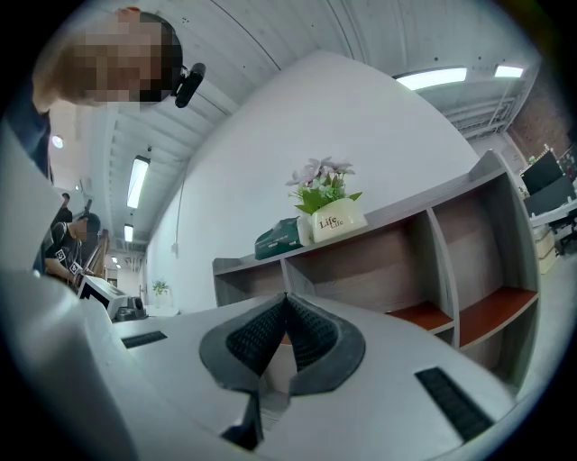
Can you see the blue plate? no
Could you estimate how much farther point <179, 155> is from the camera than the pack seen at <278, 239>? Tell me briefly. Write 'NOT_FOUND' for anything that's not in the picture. 112.0 cm more distance.
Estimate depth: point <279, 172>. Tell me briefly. It's about 54.0 cm away.
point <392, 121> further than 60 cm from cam no
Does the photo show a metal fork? no
